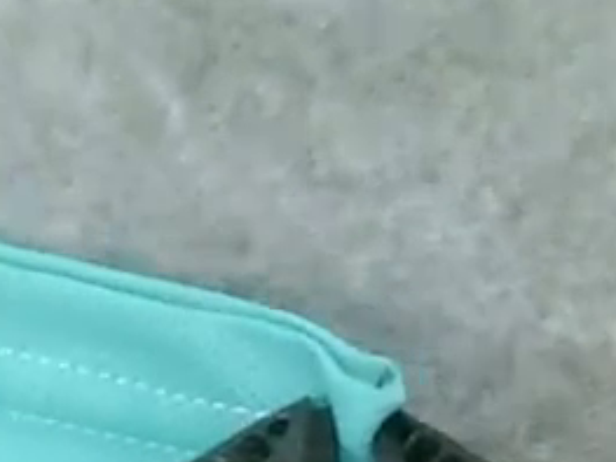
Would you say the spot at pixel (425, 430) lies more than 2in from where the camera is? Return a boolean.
True

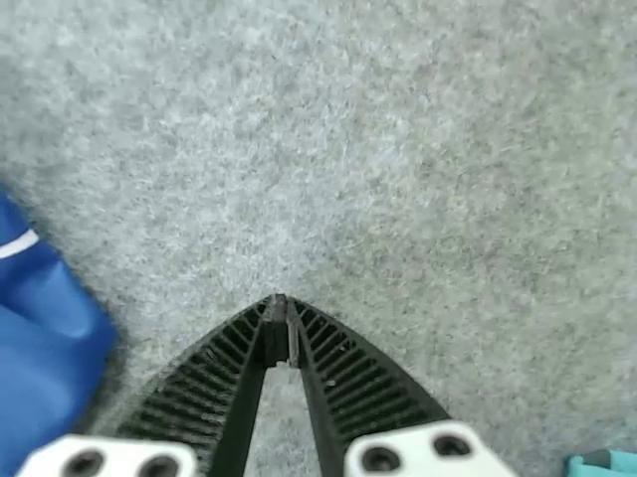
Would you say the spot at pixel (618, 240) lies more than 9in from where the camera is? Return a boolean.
False

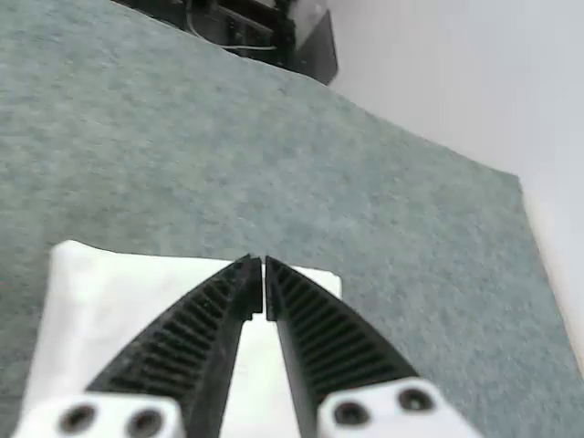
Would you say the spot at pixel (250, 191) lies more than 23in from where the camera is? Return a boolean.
False

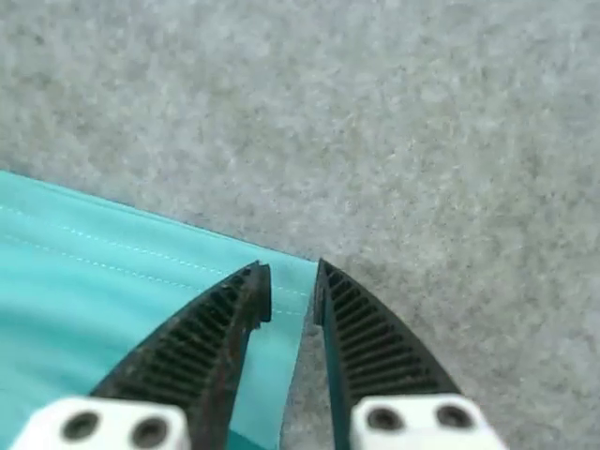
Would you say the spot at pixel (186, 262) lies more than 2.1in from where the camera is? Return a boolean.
True

